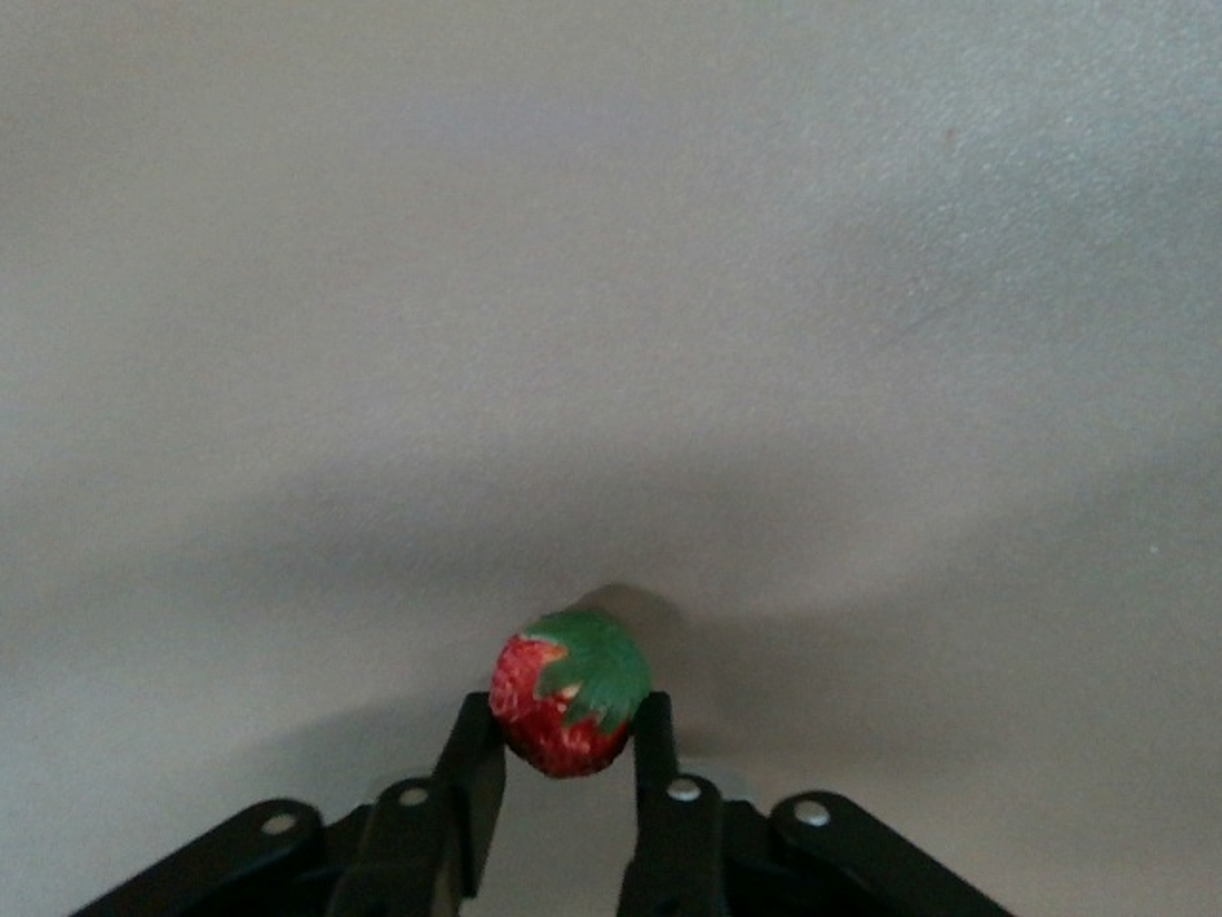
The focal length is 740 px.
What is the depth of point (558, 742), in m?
0.14
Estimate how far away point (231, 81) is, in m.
0.16
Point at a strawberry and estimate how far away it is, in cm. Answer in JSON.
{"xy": [569, 677], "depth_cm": 14.1}
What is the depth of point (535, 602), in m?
0.17
